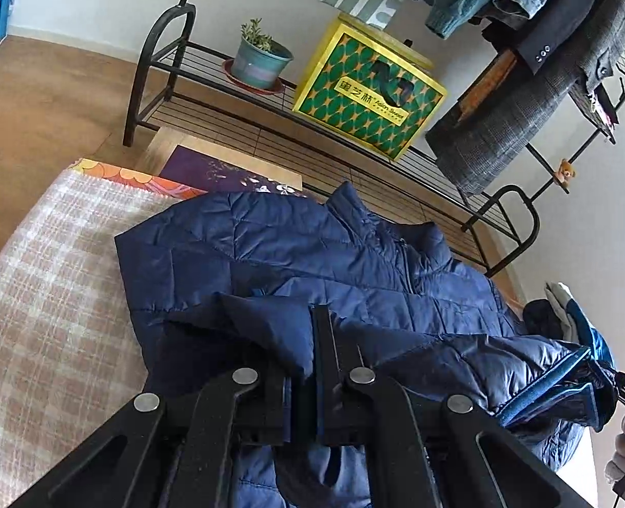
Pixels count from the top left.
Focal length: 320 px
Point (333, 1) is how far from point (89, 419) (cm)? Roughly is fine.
86 centimetres
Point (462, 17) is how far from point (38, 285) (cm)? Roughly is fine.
76 centimetres
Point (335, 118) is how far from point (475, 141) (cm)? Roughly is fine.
38 centimetres
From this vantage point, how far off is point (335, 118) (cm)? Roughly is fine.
77 centimetres
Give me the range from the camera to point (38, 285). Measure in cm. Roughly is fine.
21 centimetres
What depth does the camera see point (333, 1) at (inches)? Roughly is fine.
23 inches
